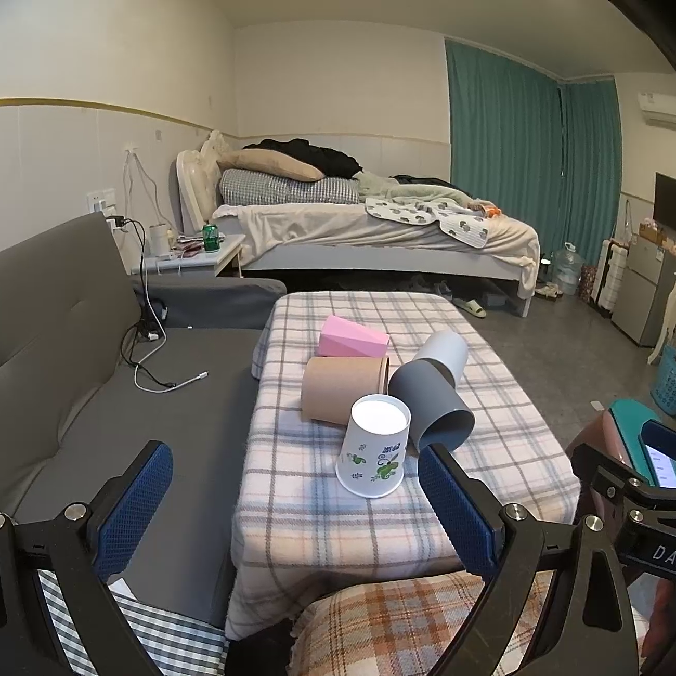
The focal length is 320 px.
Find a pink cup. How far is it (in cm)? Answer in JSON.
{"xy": [351, 338], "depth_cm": 44.9}
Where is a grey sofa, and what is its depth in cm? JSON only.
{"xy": [21, 390], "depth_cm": 50.1}
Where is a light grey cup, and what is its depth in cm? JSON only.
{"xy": [444, 354], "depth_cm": 37.1}
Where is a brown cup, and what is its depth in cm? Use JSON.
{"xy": [343, 388], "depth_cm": 32.7}
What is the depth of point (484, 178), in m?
2.548
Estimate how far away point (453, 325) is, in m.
0.575
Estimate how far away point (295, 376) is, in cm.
46.0
